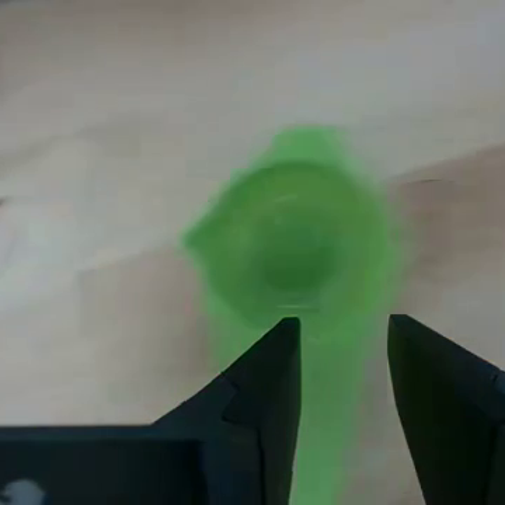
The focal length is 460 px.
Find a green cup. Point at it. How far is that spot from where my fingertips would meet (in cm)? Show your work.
Where the fingertips would meet: at (343, 336), depth ≈ 11.0 cm
Green cup: at (289, 244), depth ≈ 14.6 cm
Ahead = object depth - fingertip depth = 14.6 - 11.0 = 3.6 cm
Right of the fingertips ≈ -1.4 cm
Down from the fingertips ≈ -2.3 cm
Distance = √(ahead² + right² + down²) = √(3.6² + (-1.4)² + (-2.3)²) = 4.5 cm
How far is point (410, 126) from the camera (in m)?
0.15
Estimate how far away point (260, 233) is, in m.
0.15
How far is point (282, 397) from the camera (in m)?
0.07
